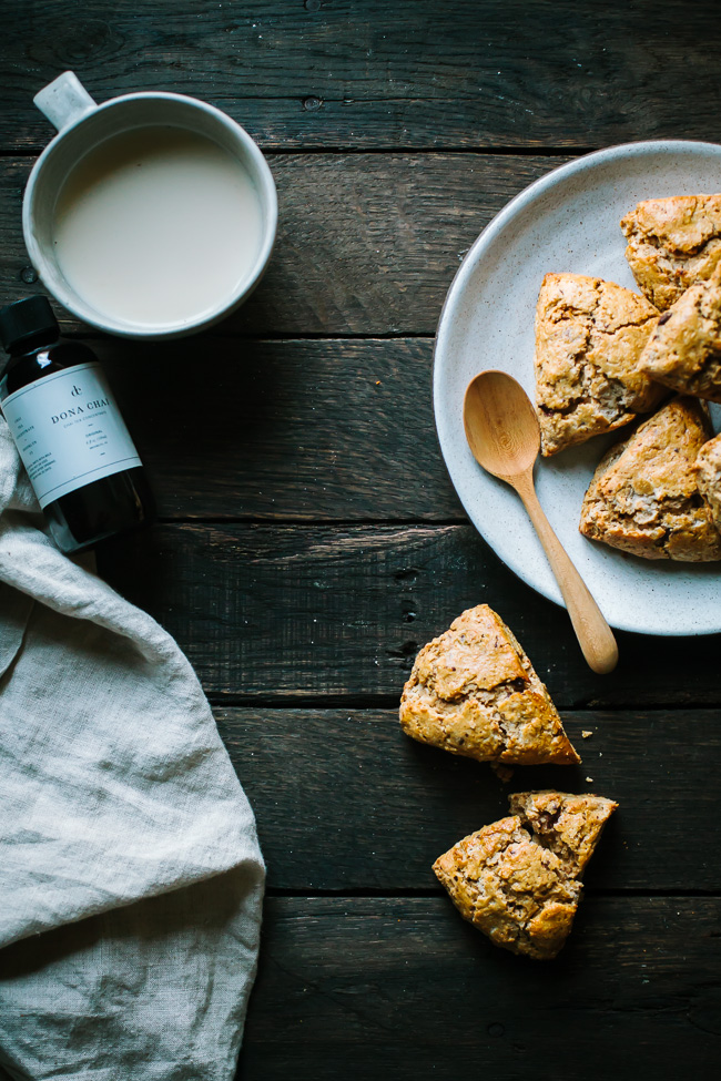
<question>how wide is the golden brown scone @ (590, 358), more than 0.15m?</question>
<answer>No</answer>
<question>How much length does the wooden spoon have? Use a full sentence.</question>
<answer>Lengthwise, the wooden spoon comes in at around 0.142m.</answer>
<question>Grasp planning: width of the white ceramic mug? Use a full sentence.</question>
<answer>The width of the white ceramic mug is 0.100m.</answer>
